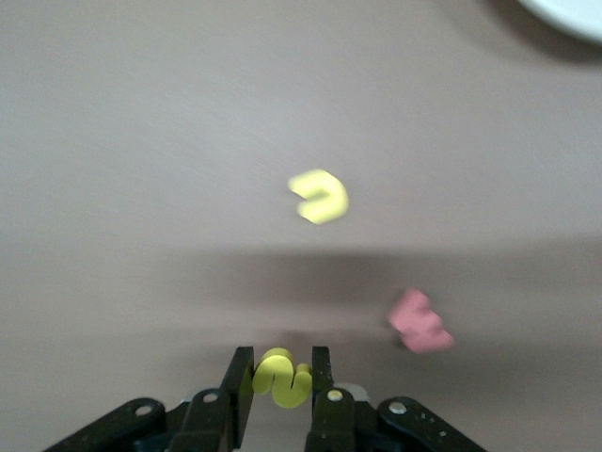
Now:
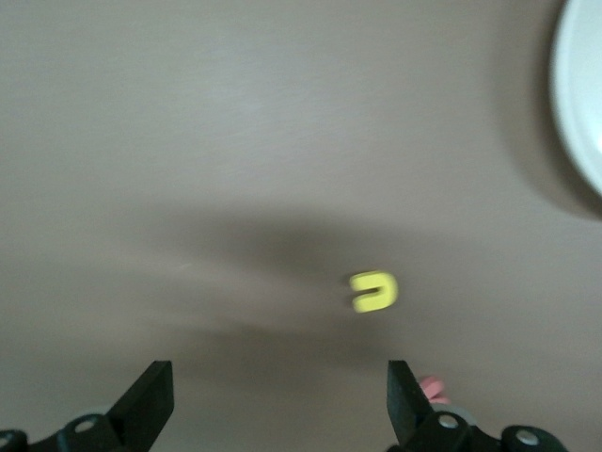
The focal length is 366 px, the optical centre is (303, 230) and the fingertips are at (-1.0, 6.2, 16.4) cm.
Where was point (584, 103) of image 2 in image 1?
out of view
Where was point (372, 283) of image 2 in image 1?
[315, 186]
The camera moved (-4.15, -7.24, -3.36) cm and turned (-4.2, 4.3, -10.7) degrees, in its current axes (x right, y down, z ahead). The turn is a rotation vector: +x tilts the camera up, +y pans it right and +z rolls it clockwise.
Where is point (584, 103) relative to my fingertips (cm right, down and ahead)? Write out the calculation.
Same point in image 1: out of view, so can't triangulate
Depth by eye ≈ 21.4 cm
Right of the camera ≈ 16.6 cm
Down from the camera ≈ -7.5 cm
From the fingertips = (right, down, depth) - fingertips = (16.6, -7.5, 21.4) - (-1.0, 6.2, 16.4) = (17.6, -13.7, 5.0) cm
Would closing now pinch that exact spot? no
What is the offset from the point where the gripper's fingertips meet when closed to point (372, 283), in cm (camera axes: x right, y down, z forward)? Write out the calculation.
Same point in image 1: (315, 186)
Lens distortion: small
With the camera's turn undone = (315, 186) rotated by (4.2, -4.3, 10.7) degrees = (298, 159)
Disparity in y = 159 - 283 = -124 px
Pixels from centre = 159 - 230 = -71 px
Depth = (focal length × move down - pixels from centre × move ahead) / disparity = (366 × (-7.24) - (-71) × (-3.36)) / (-124) = (-2649.84 - 238.56) / (-124) = -2888.4 / (-124) = 23.3 cm
Right of the camera = (x - centre x) × depth / focal length = (372 - 303) × 23.3 / 366 = 4.4 cm
Down from the camera = (y - centre y) × depth / focal length = (283 - 230) × 23.3 / 366 = 3.4 cm
From the fingertips = (right, down, depth) - fingertips = (4.4, 3.4, 23.3) - (-1.0, 6.2, 16.4) = (5.4, -2.8, 6.9) cm
Would closing now pinch that exact spot? no
